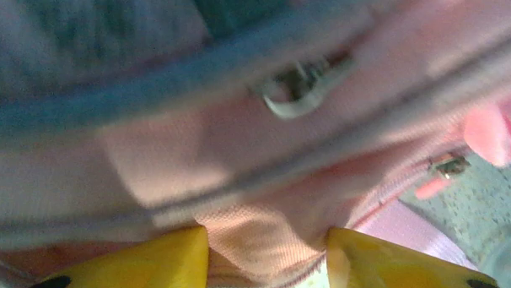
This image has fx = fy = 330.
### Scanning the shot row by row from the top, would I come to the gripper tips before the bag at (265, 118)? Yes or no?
no

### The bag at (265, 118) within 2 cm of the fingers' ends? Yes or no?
no

